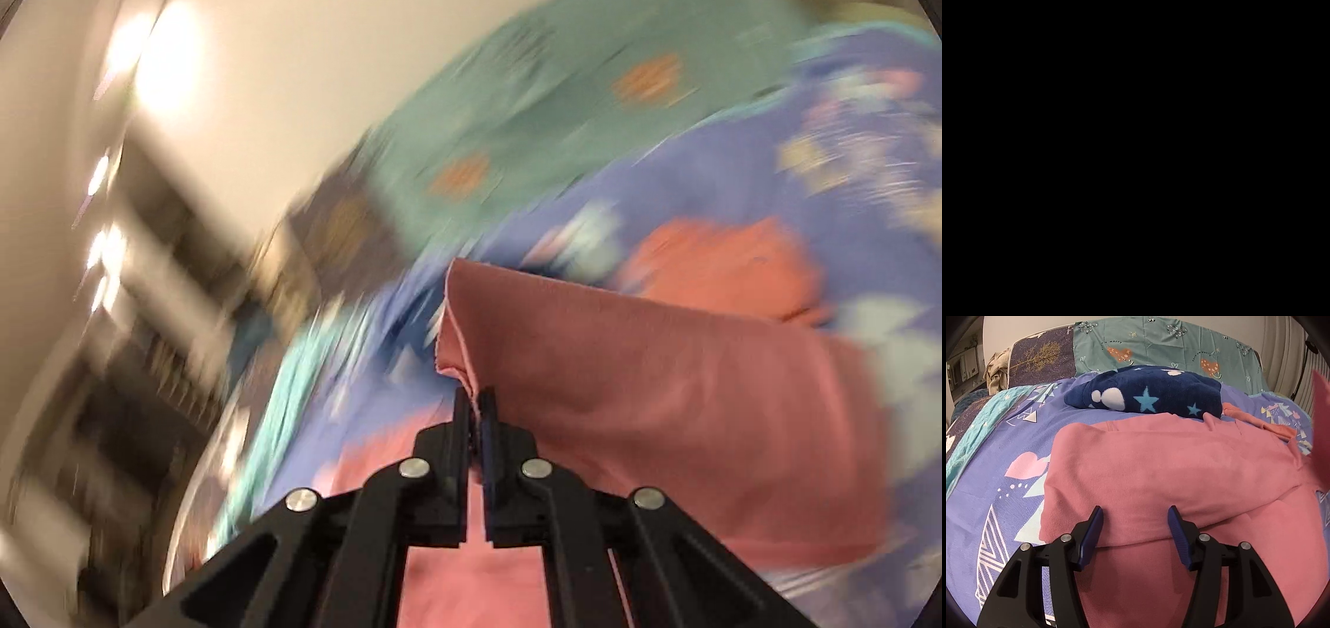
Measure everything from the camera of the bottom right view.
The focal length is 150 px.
The distance between the lens and the surface at (1075, 465) is 14.0 cm.
From the surface at (1225, 568) to the navy star blanket @ (1150, 392) it is 29.1 cm.
As the crow flies, the surface at (1094, 529) to the pink garment @ (1162, 470) is 8.7 cm.
From where the picture was taken, the navy star blanket @ (1150, 392) is about 25.7 cm away.
From the surface at (1083, 487) to the surface at (1075, 465) it is 2.8 cm.
From the viewpoint of this photo, the pink garment @ (1162, 470) is 14.5 cm away.
Measured from the camera, the farther of the surface at (1094, 554) and the surface at (1083, 487) is the surface at (1083, 487).
Depth-wise, of the surface at (1094, 529) and the surface at (1177, 420), the nearer is the surface at (1094, 529).
